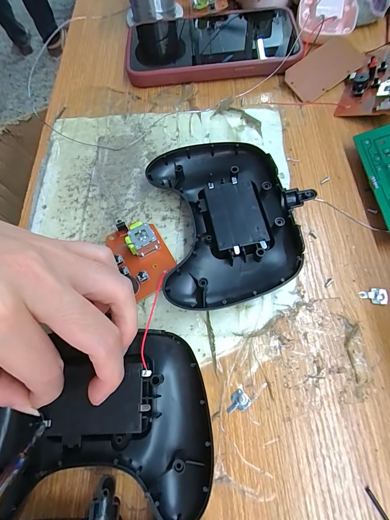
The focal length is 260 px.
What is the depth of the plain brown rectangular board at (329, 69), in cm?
24.3
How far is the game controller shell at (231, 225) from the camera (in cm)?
18.7
